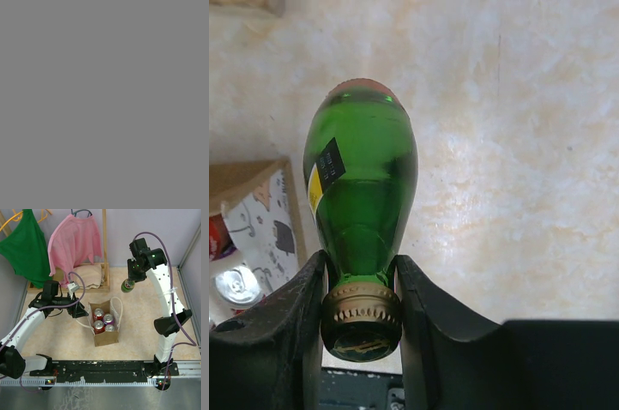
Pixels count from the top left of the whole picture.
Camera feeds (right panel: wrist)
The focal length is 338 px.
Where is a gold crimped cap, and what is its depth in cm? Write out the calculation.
Pixel: (358, 307)
Edges: (362, 282), (362, 361)
Apparent size = 361 - 282 = 79 px
Physical size ≈ 2.8 cm
Depth = focal length * physical size / apparent size = 338 * 2.8 / 79 = 12.0 cm
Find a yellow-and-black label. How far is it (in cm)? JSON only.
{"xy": [320, 176], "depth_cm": 16.4}
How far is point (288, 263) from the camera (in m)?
0.365
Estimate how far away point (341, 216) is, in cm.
14.5
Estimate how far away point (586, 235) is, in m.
0.426
